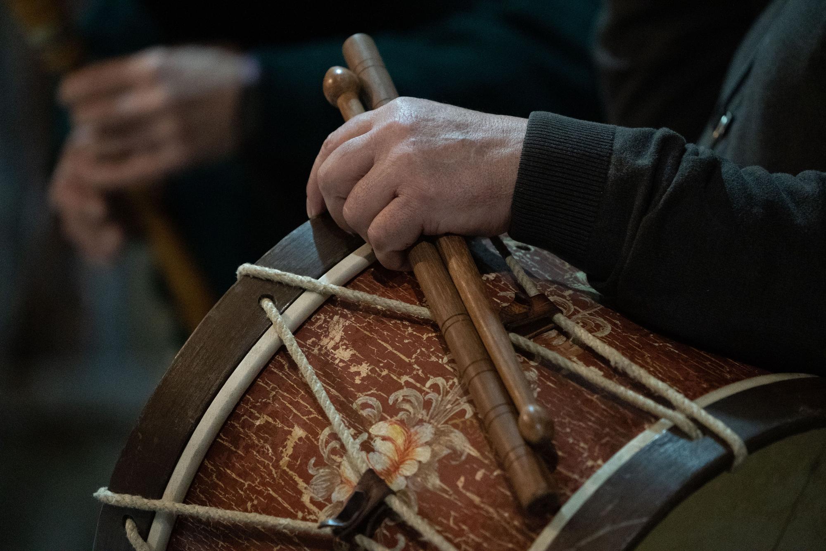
**Question:** How far off is the ribbed knit cuff from whoever took this picture?
a) 88.0 cm
b) 48.7 cm
c) 26.9 cm
**Answer:** b

**Question:** how long is the thing, the turned wood drumstick located at column 462, row 342
a) 39.5 cm
b) 25.1 cm
**Answer:** b

**Question:** how far away is the turned wood drumstick located at column 462, row 342 from the camera in this shot
a) 47.0 cm
b) 74.0 cm
c) 29.8 cm
**Answer:** a

